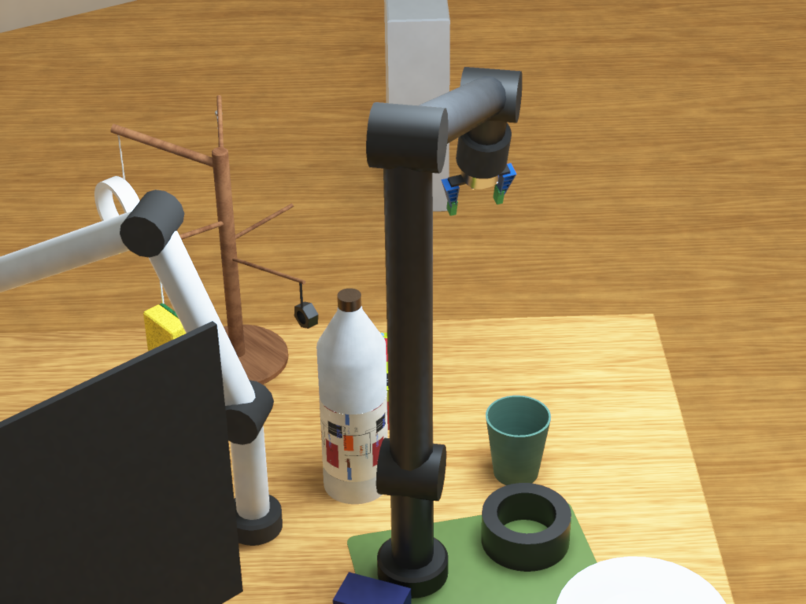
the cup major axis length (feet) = 0.4
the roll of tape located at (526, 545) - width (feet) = 0.4
